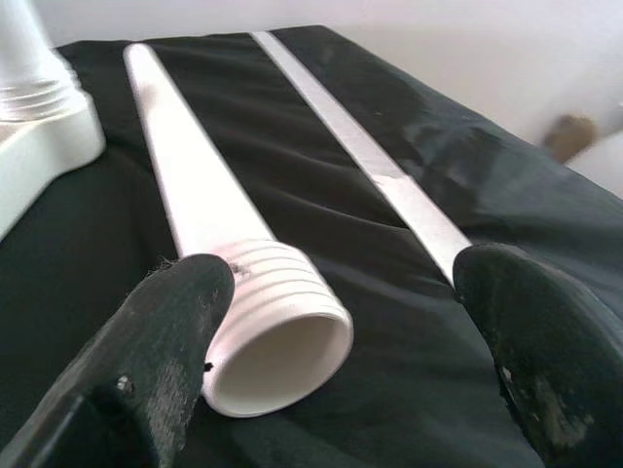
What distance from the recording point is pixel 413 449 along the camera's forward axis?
11.3 centimetres

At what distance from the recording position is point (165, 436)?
0.064m

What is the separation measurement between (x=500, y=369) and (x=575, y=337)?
1.9 centimetres

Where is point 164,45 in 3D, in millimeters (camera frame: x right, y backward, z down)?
(-156, -418, -194)

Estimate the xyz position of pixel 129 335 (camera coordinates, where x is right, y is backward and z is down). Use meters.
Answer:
(-0.029, -0.062, 0.017)

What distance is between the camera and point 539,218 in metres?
0.204

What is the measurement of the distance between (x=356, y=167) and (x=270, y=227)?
7.9cm

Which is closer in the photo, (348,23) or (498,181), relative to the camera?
(498,181)

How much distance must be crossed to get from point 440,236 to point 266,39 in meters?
0.351

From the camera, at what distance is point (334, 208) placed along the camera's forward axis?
0.207 m

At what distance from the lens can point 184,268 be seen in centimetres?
8.3

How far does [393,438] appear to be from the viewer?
115mm

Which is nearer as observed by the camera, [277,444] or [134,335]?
[134,335]

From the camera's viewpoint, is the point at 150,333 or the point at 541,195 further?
the point at 541,195

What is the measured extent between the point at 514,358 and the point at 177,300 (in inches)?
2.51

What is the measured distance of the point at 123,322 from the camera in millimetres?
64

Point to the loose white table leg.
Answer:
(209,239)

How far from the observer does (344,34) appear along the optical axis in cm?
48.1
